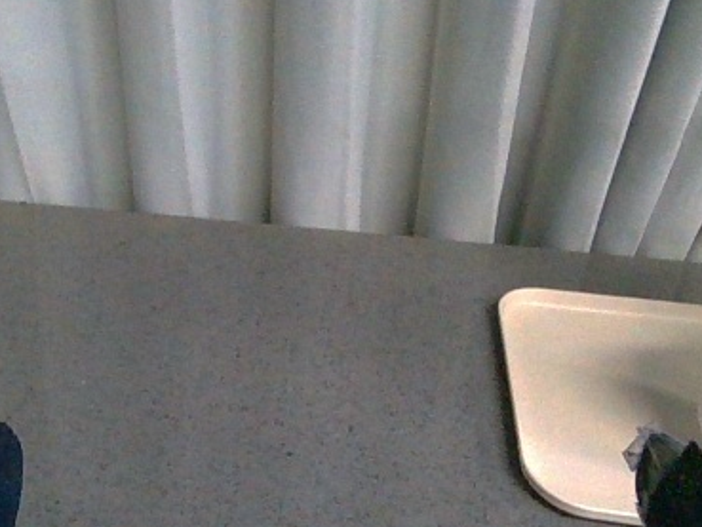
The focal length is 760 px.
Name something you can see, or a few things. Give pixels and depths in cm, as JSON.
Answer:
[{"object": "plate", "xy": [598, 377], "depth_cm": 53.6}]

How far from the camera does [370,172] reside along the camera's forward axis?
695mm

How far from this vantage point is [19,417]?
0.443 metres

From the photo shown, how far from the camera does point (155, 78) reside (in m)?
0.623

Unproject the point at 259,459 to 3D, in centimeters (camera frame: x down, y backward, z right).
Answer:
(11.3, -43.3, -5.3)

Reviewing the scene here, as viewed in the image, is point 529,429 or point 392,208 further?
point 392,208

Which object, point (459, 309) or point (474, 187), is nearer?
point (459, 309)

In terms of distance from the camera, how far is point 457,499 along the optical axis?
42.1cm

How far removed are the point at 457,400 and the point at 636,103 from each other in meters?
0.290

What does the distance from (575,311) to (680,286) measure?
0.356 feet

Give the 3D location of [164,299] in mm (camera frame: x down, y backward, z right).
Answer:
(28, -575, -144)

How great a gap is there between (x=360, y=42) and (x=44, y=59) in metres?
0.269

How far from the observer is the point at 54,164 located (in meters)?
0.683

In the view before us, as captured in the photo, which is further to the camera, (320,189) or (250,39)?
(320,189)

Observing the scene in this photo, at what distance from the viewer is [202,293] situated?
58.9cm

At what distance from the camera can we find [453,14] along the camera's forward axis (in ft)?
1.973

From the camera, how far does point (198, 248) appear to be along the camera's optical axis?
657 millimetres

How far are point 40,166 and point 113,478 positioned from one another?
372 mm
